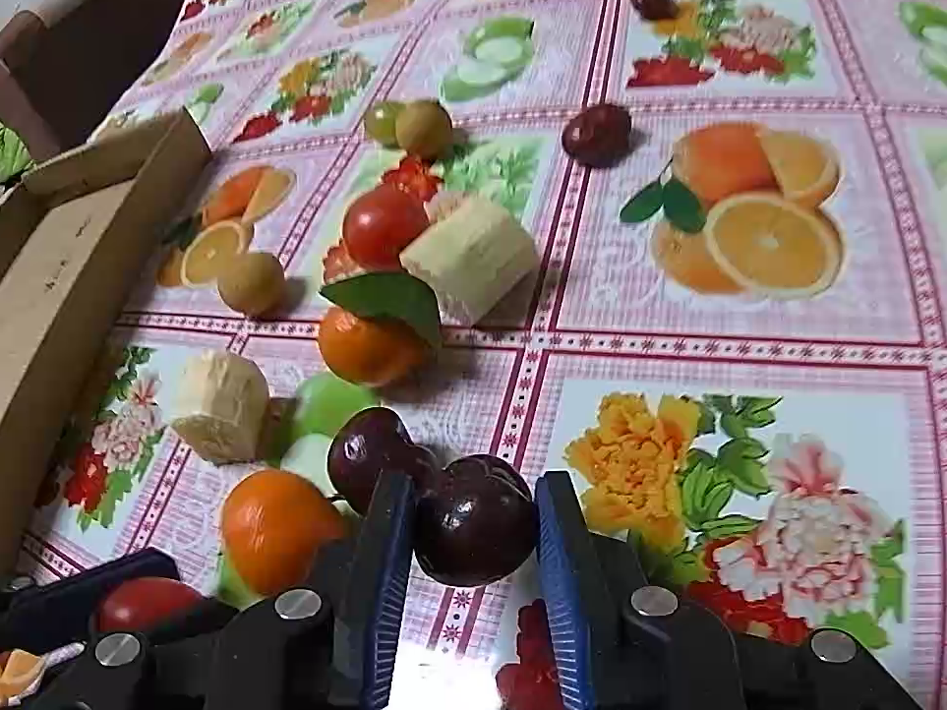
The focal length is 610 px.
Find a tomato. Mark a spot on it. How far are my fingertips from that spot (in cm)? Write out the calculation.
Where the fingertips would meet: at (474, 500), depth ≈ 12.9 cm
Tomato: at (384, 217), depth ≈ 20.8 cm
Forward = object depth − fingertip depth = 20.8 − 12.9 = 7.9 cm
Right of the fingertips ≈ -3.1 cm
Down from the fingertips ≈ -7.7 cm
Total distance = √(forward² + right² + down²) = √(7.9² + (-3.1)² + (-7.7)²) = 11.5 cm
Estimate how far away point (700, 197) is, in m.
0.199
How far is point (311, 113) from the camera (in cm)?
33.5
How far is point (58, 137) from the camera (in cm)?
115.5
